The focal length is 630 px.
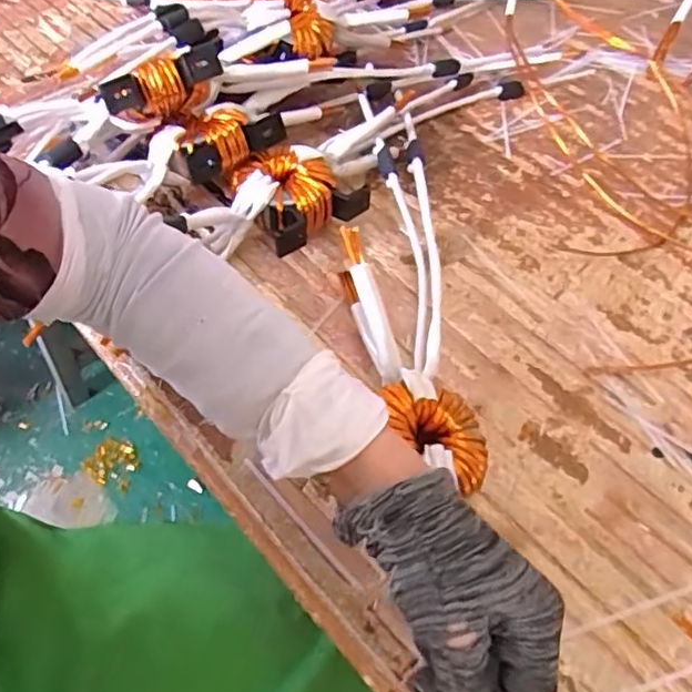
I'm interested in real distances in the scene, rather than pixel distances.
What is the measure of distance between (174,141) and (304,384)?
30.5 centimetres

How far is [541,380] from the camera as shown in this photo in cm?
51.3

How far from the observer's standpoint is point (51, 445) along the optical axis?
3.784 feet

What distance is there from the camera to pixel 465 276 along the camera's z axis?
1.836 ft

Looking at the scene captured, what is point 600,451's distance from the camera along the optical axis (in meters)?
0.48

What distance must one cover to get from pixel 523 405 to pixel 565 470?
0.183 ft

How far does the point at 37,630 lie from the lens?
0.42 metres

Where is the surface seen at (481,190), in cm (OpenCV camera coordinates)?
(13.0, -15.1, 62.2)

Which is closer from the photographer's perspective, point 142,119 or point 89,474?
point 142,119

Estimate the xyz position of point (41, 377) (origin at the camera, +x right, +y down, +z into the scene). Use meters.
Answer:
(-0.601, 0.062, 1.209)

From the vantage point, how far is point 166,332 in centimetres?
33.3

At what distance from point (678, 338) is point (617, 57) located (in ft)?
1.31

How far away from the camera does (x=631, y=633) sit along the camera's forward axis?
419 millimetres

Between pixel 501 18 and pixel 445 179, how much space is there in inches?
11.61

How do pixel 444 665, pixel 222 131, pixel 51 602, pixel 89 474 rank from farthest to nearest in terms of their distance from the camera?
1. pixel 89 474
2. pixel 222 131
3. pixel 51 602
4. pixel 444 665

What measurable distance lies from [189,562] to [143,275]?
0.806 feet

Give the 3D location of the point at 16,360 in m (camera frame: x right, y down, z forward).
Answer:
(-0.668, 0.030, 1.235)

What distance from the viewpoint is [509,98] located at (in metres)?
0.70

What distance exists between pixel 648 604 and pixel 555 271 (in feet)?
0.90

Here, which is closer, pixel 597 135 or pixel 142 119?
pixel 142 119

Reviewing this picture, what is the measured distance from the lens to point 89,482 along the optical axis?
1133 mm

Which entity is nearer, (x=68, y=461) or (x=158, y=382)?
(x=158, y=382)

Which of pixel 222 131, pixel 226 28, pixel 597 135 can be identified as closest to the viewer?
pixel 222 131
